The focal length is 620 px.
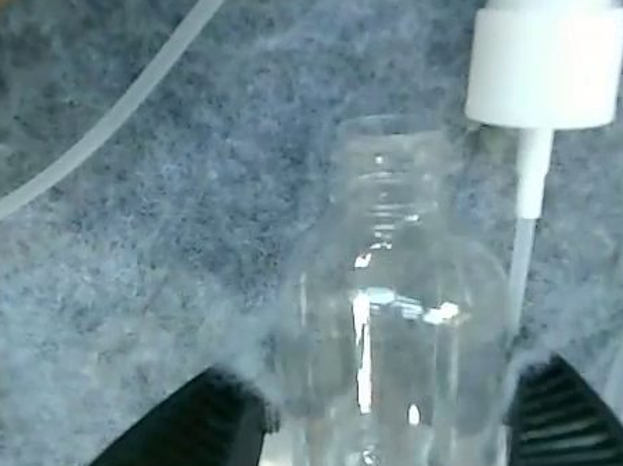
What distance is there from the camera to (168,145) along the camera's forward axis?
0.13 metres

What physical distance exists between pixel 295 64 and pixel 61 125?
0.160 ft

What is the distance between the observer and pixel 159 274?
5.44 inches

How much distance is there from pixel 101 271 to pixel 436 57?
0.275 ft

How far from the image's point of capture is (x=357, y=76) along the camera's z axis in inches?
4.62

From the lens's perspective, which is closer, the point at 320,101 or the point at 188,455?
the point at 188,455

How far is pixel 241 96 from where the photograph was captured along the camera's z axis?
0.12m

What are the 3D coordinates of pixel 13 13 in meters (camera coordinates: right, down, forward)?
(-0.055, -0.041, 0.118)

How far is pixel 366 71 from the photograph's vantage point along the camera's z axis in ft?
0.38

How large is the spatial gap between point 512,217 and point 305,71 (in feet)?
0.17

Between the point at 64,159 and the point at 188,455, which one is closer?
the point at 188,455

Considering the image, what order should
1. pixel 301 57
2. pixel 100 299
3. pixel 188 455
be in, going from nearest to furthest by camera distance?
pixel 188 455
pixel 301 57
pixel 100 299

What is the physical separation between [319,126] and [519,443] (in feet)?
0.22

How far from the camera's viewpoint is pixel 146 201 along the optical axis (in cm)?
13.1

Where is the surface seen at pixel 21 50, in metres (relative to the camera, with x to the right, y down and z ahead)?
(-0.055, -0.035, 0.120)

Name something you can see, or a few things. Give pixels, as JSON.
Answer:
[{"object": "clear open-necked bottle", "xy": [393, 318]}]

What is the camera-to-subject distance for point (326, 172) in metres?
0.12

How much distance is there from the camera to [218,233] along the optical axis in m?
0.13
